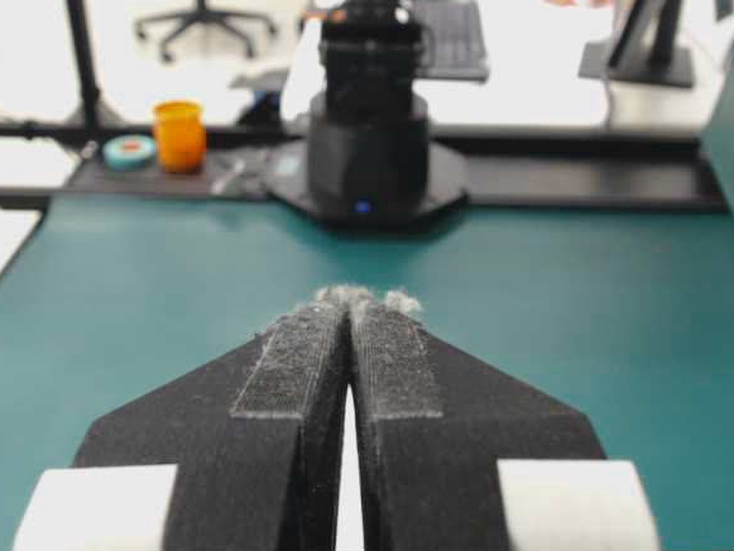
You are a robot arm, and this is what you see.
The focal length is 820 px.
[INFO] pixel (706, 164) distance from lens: 93.7 cm
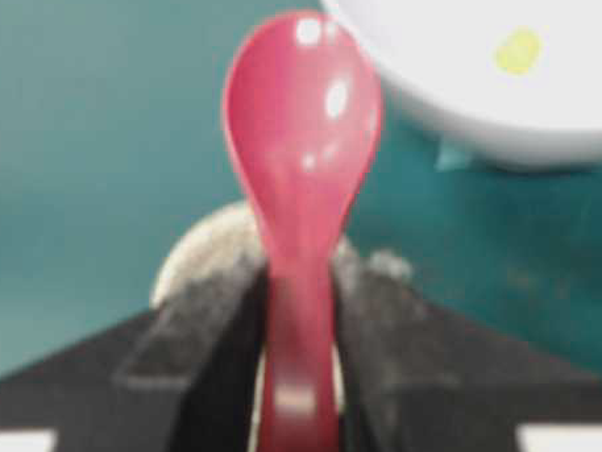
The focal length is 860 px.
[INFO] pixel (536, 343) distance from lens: 26.3 cm
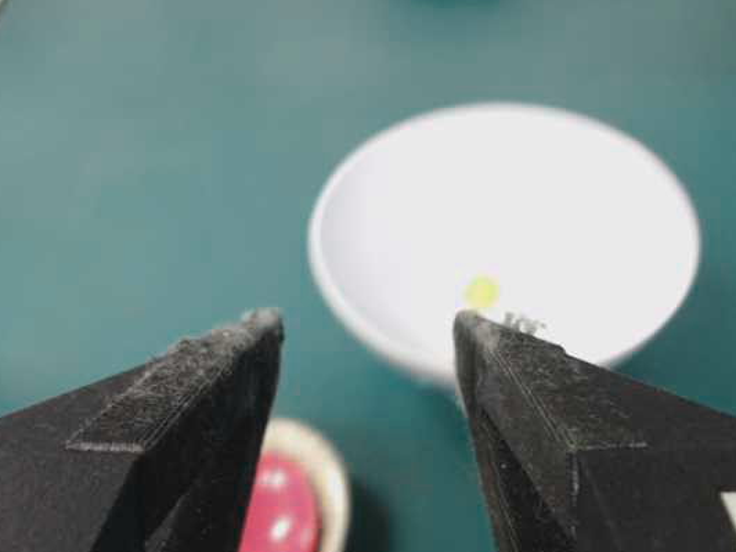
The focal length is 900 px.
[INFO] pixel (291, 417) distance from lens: 38.7 cm
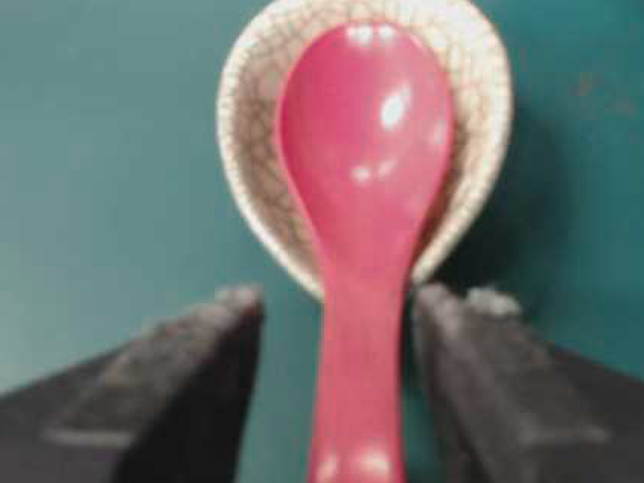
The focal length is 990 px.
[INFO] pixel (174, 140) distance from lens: 24.6 cm
